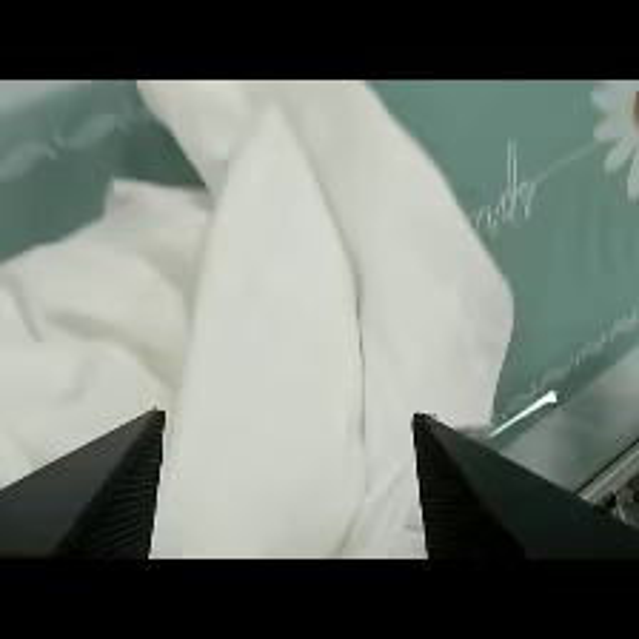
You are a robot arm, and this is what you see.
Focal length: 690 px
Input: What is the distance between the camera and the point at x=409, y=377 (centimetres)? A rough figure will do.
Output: 39 centimetres
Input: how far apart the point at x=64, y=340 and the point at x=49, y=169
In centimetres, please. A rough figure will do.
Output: 8 centimetres
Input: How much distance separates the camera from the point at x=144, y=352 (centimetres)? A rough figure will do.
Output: 33 centimetres
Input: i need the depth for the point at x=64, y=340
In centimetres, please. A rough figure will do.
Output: 32 centimetres
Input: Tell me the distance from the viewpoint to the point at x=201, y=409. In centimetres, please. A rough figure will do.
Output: 34 centimetres
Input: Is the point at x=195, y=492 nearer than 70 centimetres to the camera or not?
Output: yes
